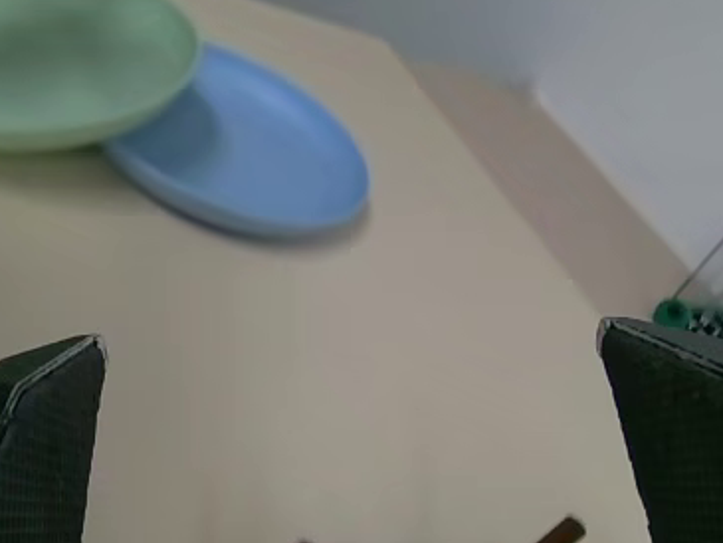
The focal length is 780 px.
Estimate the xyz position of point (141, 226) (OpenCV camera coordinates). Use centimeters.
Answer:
(-11.1, -2.2, 38.7)

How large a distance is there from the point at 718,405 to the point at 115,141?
367 mm

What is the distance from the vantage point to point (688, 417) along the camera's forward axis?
8.5 centimetres

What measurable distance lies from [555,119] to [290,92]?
15.81 inches

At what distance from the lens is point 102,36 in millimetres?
455

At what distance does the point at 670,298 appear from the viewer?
618mm

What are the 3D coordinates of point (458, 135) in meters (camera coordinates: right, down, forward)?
(0.082, -0.117, 0.696)

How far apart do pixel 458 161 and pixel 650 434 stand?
0.569 metres

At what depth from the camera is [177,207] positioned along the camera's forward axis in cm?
40.3

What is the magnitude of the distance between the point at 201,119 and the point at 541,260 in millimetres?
265

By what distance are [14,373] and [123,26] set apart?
0.427 metres

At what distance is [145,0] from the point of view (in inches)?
18.33

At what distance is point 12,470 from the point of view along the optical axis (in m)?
0.067

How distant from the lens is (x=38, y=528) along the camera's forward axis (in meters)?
0.073

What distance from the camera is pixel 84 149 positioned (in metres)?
0.410

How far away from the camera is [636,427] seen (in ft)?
0.321

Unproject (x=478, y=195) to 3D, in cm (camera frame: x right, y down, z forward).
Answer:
(8.9, -5.8, 61.9)
